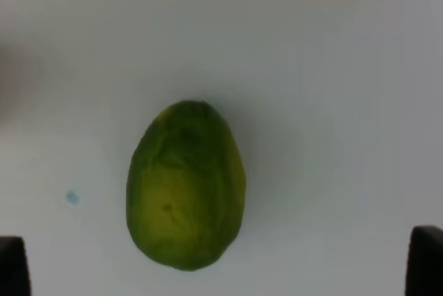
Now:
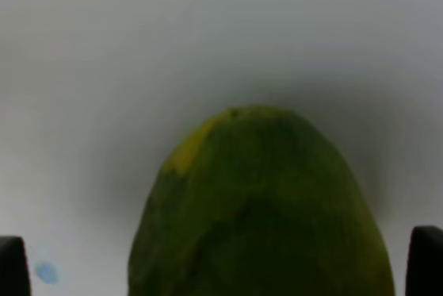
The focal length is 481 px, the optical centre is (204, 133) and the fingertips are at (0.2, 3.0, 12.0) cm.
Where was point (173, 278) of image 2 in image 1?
[150, 158]
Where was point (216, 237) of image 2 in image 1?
[168, 140]
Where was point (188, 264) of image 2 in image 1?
[157, 151]
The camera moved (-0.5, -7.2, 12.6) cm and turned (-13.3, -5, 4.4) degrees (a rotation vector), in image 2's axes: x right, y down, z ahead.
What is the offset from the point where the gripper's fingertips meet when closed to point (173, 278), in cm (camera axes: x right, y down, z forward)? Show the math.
Match in image 1: (150, 158)
Lens distortion: small
Without the rotation = (150, 158) rotated by (13.3, 5, -4.4) degrees = (190, 48)
Parallax in y = 48 - 278 = -230 px
Pixels from centre = 48 - 133 = -85 px
Depth = (focal length · move down - pixels from centre · move ahead) / parallax = (481 · (-7.2) - (-85) · 12.6) / (-230) = (-3463.2 - (-1071)) / (-230) = -2392.2 / (-230) = 10.4 cm
Right of the camera = (x - centre x) · depth / focal length = (173 - 204) · 10.4 / 481 = -0.7 cm
Down from the camera = (y - centre y) · depth / focal length = (278 - 133) · 10.4 / 481 = 3.1 cm
Offset = (right, down, depth) - fingertips = (-0.7, 3.1, 10.4) - (0.2, 3.0, 12.0) = (-0.9, 0.1, -1.6) cm
Between the fingers? yes
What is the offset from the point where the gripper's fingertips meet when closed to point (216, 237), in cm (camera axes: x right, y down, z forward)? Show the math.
Match in image 1: (168, 140)
Lens distortion: small
Without the rotation = (168, 140) rotated by (13.3, 5, -4.4) degrees = (206, 28)
Parallax in y = 28 - 237 = -209 px
Pixels from centre = 28 - 133 = -105 px
Depth = (focal length · move down - pixels from centre · move ahead) / parallax = (481 · (-7.2) - (-105) · 12.6) / (-209) = (-3463.2 - (-1323)) / (-209) = -2140.2 / (-209) = 10.2 cm
Right of the camera = (x - centre x) · depth / focal length = (216 - 204) · 10.2 / 481 = 0.3 cm
Down from the camera = (y - centre y) · depth / focal length = (237 - 133) · 10.2 / 481 = 2.2 cm
Offset = (right, down, depth) - fingertips = (0.3, 2.2, 10.2) - (0.2, 3.0, 12.0) = (0.1, -0.8, -1.8) cm
Between the fingers? maybe
